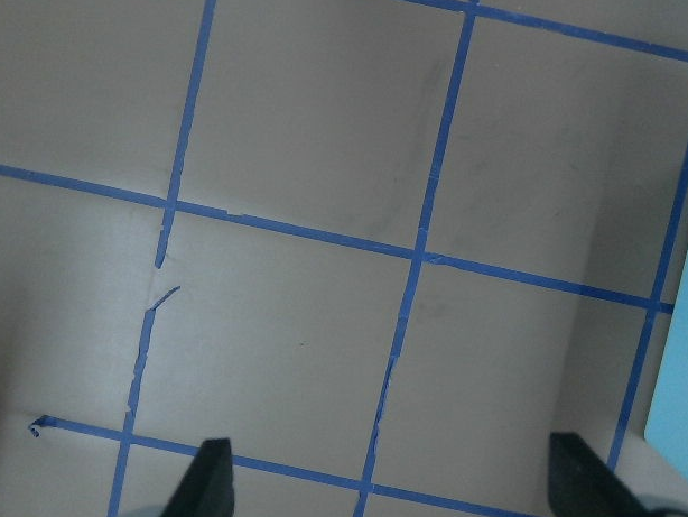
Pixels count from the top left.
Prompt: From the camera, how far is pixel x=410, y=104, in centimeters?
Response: Somewhere near 50.0 cm.

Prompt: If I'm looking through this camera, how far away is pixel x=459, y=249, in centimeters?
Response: About 51.0 cm.

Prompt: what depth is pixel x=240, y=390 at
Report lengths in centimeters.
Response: Looks like 52.4 cm.

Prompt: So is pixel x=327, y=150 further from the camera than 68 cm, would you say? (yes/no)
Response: No

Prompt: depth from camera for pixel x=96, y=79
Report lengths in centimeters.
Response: Maybe 50.1 cm.

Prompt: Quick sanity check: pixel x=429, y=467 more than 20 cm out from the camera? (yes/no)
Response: Yes

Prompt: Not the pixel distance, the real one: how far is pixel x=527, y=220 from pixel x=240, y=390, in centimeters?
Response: Approximately 33.3 cm.

